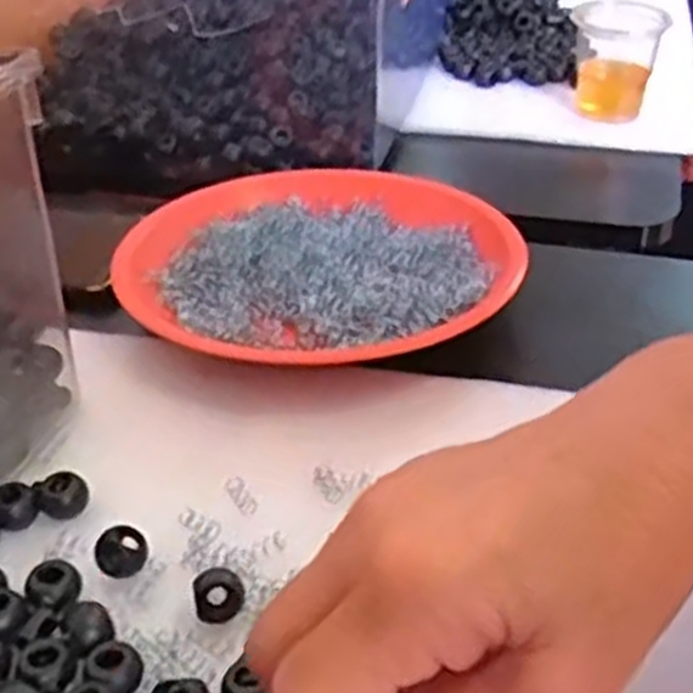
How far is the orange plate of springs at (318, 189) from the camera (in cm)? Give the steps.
Endpoints: (110, 266), (529, 266)
Real span ~ 20.6 cm
Apparent span = 529 - 110 = 419 px
Focal length ~ 960 px
Distance = focal length * real span / apparent span = 960 * 20.6 / 419 = 47.2 cm
